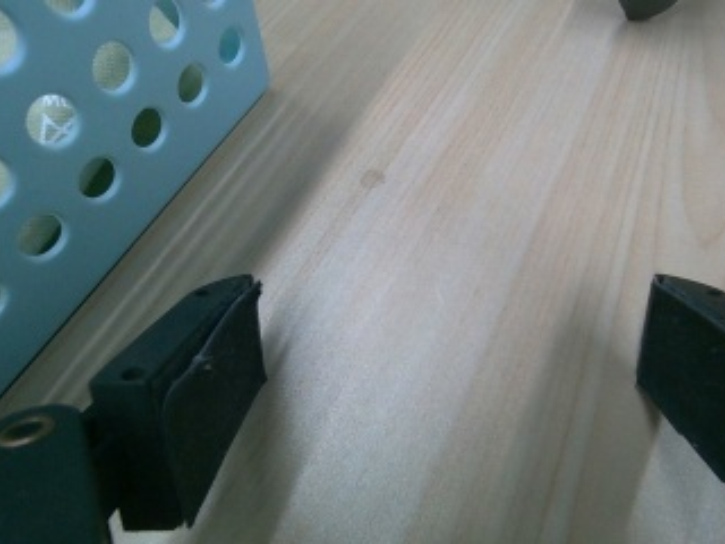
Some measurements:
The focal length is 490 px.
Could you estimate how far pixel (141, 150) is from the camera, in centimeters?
10.9 cm

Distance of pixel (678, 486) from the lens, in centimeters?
8.8 cm

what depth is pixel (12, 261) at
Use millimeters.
93 mm

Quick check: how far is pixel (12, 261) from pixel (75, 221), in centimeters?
1.3 cm

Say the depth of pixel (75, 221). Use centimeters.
10.1 cm

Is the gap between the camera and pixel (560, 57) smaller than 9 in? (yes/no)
yes

